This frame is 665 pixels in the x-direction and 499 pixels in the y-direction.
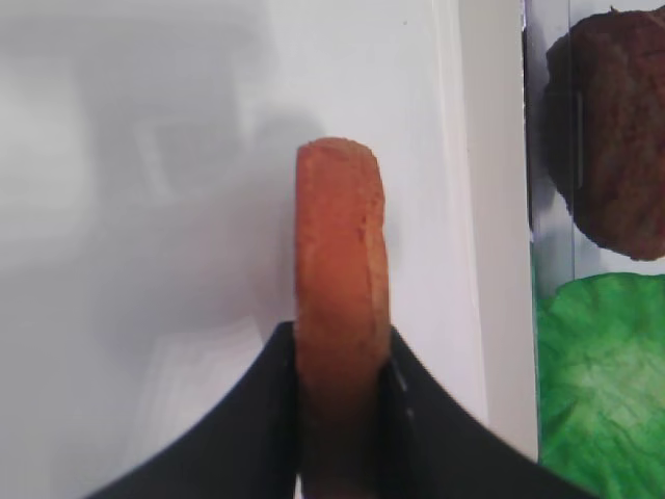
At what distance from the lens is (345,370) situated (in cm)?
9.2

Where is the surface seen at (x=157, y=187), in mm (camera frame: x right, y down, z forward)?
(-56, -12, 163)

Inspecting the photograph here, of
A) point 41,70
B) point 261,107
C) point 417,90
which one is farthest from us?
point 417,90

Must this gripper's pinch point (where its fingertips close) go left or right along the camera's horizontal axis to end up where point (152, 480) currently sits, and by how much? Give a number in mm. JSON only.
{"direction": "left", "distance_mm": 23}

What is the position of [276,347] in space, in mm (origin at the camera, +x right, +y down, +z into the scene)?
(-11, 24, 102)

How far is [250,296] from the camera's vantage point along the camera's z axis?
0.182m

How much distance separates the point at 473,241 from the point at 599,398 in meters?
0.095

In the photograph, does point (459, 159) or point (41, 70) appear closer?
point (41, 70)

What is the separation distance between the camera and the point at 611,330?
22.6cm

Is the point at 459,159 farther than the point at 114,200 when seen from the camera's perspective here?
Yes

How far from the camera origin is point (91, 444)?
16.9 centimetres

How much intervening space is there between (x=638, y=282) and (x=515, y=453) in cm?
18.3

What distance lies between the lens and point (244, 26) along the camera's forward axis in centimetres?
16.4

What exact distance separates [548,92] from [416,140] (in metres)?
0.070

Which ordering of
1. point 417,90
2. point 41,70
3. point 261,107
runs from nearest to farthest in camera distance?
point 41,70 < point 261,107 < point 417,90

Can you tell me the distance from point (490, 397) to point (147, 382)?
16.3cm

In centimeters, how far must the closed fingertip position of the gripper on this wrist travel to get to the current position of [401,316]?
10.0

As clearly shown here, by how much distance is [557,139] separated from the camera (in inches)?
8.82

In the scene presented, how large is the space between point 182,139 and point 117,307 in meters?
0.057

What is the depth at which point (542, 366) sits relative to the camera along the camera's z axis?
0.243 metres

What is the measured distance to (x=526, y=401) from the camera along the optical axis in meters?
0.243

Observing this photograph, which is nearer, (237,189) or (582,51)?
(237,189)

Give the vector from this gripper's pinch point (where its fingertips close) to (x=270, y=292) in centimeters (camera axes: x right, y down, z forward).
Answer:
(-2.4, -0.4, 6.4)

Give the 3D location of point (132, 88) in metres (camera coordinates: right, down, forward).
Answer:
(-0.060, -0.041, 0.154)

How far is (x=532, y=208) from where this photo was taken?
226 millimetres

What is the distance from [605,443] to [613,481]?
0.84 inches

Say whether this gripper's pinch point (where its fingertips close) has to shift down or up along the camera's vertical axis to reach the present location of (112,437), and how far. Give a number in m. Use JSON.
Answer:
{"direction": "down", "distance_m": 0.043}
